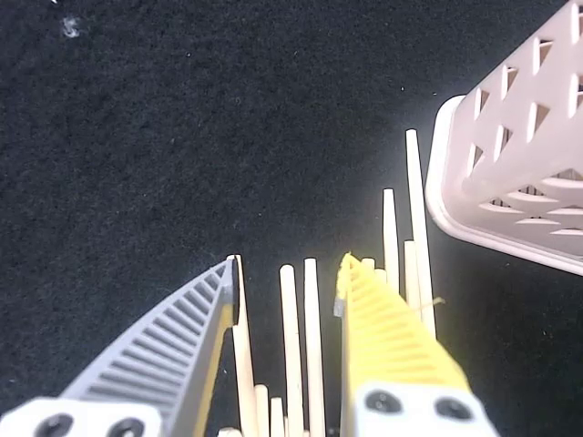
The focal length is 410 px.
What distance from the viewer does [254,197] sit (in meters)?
0.17

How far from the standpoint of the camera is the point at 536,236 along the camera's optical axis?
6.53 inches

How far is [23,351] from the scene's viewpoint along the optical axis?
0.462 feet

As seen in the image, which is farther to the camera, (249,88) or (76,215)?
(249,88)

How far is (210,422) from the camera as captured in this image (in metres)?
0.15

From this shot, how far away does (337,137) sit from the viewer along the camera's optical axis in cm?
18.8

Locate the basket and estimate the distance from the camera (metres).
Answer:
(511, 182), 0.140 metres

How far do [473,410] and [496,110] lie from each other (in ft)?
0.39

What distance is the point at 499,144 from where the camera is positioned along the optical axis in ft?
0.48

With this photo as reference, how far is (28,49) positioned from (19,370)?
123mm

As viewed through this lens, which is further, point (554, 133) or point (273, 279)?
point (273, 279)

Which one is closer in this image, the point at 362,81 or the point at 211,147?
the point at 211,147

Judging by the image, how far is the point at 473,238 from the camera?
0.584 feet

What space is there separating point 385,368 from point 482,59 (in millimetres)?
191

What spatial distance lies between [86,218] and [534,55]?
169 millimetres

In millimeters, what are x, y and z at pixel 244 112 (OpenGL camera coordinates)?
(-16, 44, -181)

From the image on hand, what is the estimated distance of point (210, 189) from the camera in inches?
6.65

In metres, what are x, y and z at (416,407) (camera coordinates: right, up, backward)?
(0.024, -0.034, -0.074)
